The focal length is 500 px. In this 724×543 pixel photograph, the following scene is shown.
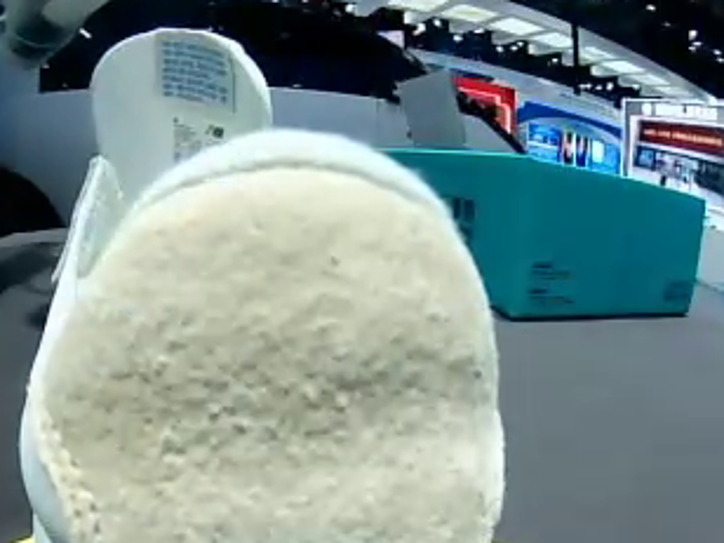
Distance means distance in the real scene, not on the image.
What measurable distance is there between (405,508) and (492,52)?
686.2 cm

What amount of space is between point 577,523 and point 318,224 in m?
0.18

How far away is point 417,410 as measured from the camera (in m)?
0.05

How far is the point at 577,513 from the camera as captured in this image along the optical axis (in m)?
0.17

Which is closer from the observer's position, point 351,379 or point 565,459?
point 351,379

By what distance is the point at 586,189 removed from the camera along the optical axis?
41.7cm

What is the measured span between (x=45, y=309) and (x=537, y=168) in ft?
1.42

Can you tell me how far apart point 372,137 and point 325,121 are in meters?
0.28

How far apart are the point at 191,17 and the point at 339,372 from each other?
279.3cm

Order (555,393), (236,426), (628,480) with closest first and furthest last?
(236,426), (628,480), (555,393)

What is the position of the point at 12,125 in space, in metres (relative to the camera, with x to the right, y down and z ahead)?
(-1.707, -0.838, 2.032)

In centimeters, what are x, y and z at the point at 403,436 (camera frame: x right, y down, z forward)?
(0.5, 1.8, 5.2)

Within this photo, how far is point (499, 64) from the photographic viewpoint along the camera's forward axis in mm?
6042

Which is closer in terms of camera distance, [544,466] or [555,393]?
[544,466]

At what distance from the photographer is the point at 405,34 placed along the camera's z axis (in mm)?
5695

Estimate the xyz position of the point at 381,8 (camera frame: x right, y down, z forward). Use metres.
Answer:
(0.405, -3.249, 5.577)

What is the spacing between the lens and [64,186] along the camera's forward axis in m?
2.17

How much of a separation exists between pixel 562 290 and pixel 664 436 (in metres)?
0.21

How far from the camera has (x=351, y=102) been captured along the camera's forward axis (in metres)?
2.64

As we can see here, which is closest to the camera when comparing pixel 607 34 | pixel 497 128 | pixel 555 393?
pixel 555 393

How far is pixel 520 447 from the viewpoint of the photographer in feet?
0.73

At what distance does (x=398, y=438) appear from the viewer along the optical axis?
52mm

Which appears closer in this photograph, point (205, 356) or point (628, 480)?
point (205, 356)
